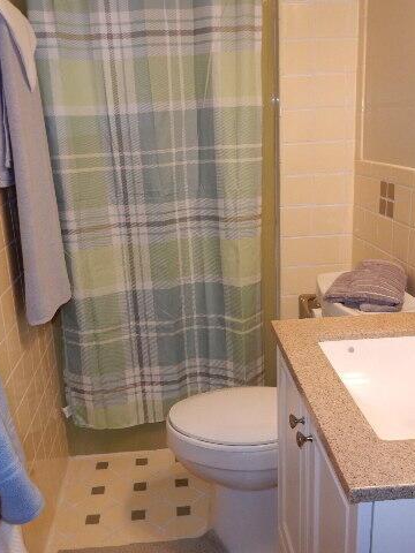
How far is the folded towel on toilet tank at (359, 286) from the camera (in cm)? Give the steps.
Edges: (324, 292), (405, 292)
True size ≈ 22.6 cm
Apparent size = 405 − 324 = 81 px
Focal length ≈ 550 px
Depth = focal length × true size ÷ apparent size = 550 × 22.6 ÷ 81 = 153.5 cm
